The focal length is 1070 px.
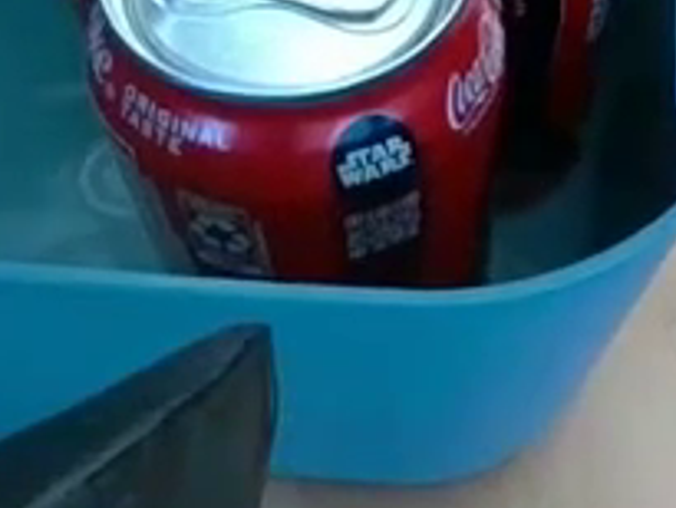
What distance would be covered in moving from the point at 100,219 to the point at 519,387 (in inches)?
5.64

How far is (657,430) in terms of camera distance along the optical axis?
24.5 centimetres

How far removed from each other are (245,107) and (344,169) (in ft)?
0.053

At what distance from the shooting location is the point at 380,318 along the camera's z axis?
0.137 meters

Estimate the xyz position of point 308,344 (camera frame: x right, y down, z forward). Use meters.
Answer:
(-0.003, 0.012, 0.151)

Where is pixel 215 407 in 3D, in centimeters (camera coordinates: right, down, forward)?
(-0.9, 1.2, 9.3)

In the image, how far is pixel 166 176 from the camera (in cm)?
16.2

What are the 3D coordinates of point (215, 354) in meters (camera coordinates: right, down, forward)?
(-0.010, 0.009, 0.099)

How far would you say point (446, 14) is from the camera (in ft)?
0.503

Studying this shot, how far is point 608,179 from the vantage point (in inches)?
10.41

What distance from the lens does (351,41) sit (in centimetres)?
15.3

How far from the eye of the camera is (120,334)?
0.158 m

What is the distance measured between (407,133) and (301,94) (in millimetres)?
17

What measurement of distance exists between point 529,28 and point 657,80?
0.030 meters

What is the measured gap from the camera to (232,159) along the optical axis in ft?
0.507

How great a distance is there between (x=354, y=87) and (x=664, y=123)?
8.6 centimetres

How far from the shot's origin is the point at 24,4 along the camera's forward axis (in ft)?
1.067

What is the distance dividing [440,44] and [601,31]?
92 mm

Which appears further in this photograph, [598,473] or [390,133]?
[598,473]
